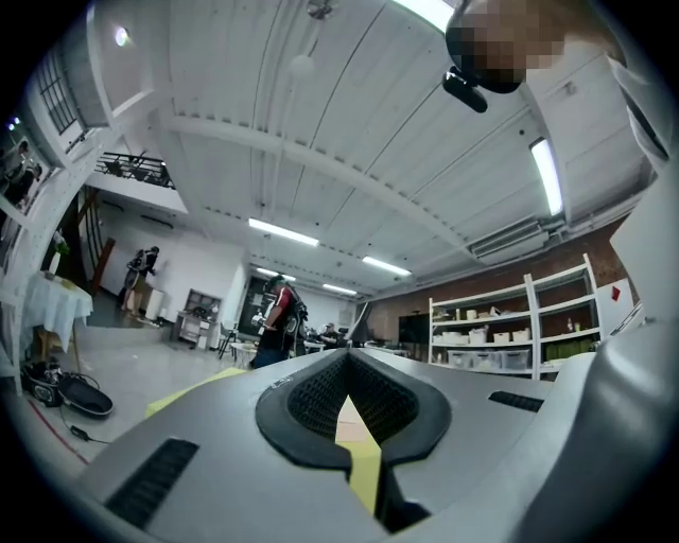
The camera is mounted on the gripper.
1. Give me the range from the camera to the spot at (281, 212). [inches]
106.3 in
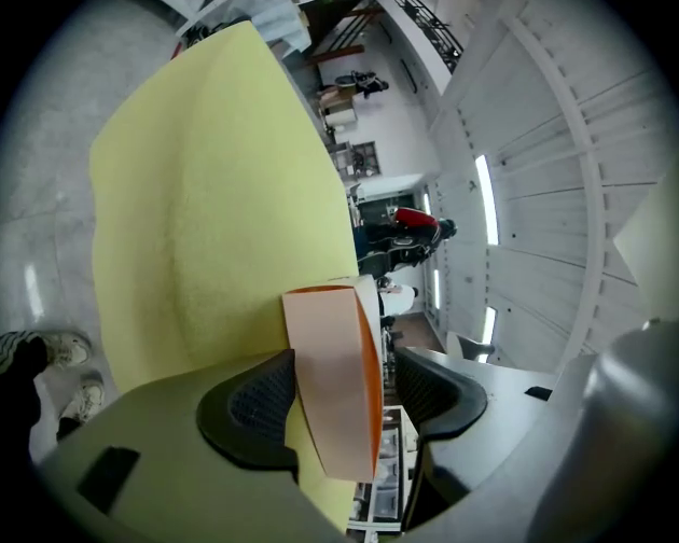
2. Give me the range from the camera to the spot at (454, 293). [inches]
154.8 in
